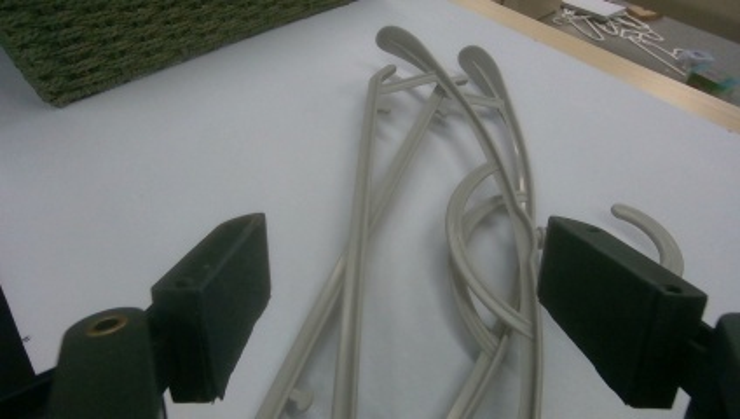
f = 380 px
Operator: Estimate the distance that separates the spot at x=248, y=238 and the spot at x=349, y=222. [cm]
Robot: 16
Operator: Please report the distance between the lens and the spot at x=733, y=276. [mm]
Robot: 240
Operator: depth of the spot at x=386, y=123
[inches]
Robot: 12
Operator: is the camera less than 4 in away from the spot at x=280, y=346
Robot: No
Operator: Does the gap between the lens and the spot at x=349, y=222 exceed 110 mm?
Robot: Yes
